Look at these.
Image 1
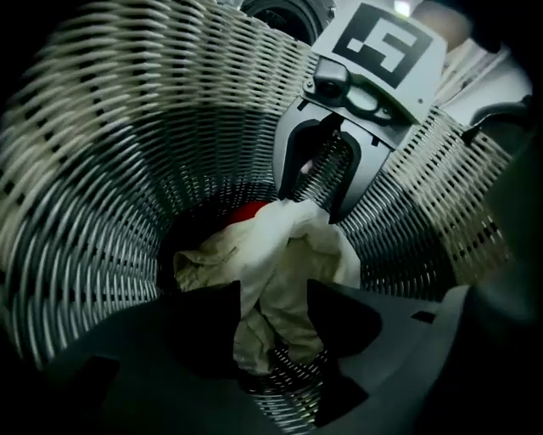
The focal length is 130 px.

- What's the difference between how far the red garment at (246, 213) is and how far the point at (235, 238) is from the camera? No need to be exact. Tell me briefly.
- The gap is 53 millimetres.
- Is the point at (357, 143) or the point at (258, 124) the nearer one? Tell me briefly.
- The point at (357, 143), it seems.
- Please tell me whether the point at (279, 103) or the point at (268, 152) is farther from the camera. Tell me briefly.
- It would be the point at (268, 152).
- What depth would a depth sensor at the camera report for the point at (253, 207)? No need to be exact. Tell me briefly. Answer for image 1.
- It's roughly 288 millimetres from the lens.
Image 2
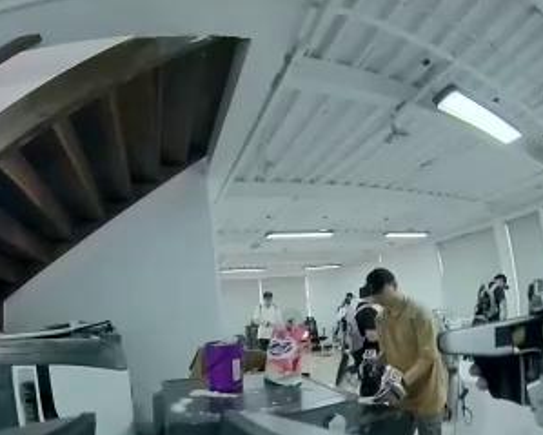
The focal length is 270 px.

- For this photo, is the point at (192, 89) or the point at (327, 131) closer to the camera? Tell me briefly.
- Pretty sure it's the point at (192, 89).
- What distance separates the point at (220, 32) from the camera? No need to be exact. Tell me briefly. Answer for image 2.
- It's roughly 1215 millimetres from the lens.
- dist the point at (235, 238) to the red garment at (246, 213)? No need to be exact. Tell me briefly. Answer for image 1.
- They're about 72 millimetres apart.
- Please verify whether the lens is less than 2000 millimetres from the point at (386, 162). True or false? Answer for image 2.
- False
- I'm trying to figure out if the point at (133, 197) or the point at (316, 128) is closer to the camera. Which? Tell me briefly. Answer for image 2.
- Looks like the point at (133, 197).
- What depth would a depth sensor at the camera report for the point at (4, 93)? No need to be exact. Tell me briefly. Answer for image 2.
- The point at (4, 93) sits about 783 millimetres away.
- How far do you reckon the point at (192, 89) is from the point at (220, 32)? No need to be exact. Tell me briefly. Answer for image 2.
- My estimate is 414 millimetres.
